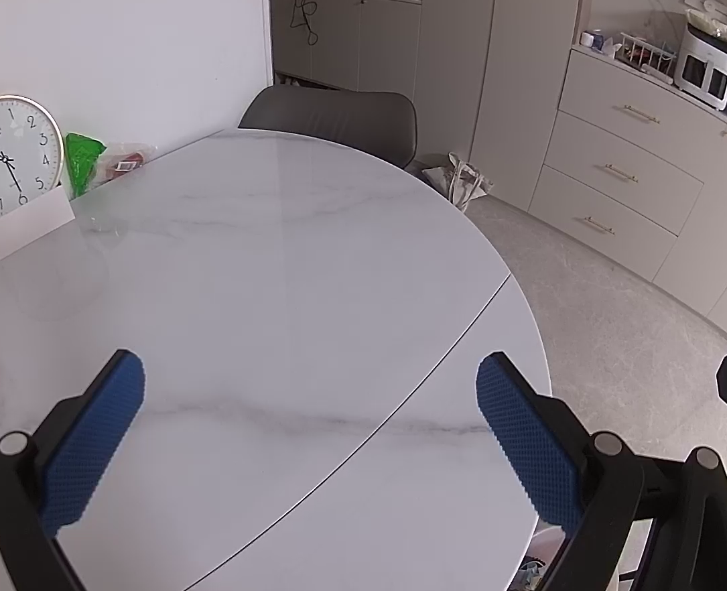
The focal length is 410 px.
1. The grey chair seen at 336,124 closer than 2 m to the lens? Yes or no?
Yes.
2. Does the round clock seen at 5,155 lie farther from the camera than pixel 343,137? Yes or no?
No.
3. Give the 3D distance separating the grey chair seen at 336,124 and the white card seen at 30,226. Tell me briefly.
I'd say 0.757 m.
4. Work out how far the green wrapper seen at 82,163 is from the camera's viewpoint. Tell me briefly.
0.680 m from the camera.
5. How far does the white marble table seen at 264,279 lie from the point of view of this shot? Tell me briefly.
About 0.616 m.
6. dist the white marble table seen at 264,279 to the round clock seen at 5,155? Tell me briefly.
It comes to 0.575 m.
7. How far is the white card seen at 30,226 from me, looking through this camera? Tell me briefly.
Its depth is about 0.597 m.
